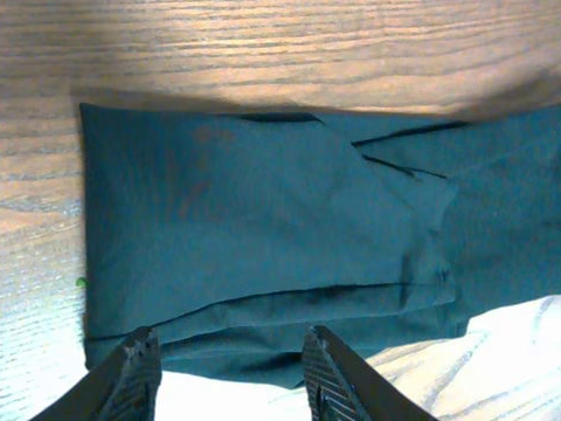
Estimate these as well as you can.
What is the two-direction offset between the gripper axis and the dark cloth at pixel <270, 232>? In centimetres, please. 2.5 right, 5.4 down
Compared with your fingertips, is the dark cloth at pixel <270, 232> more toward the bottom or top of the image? top
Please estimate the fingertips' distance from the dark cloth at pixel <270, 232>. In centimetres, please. 16.4
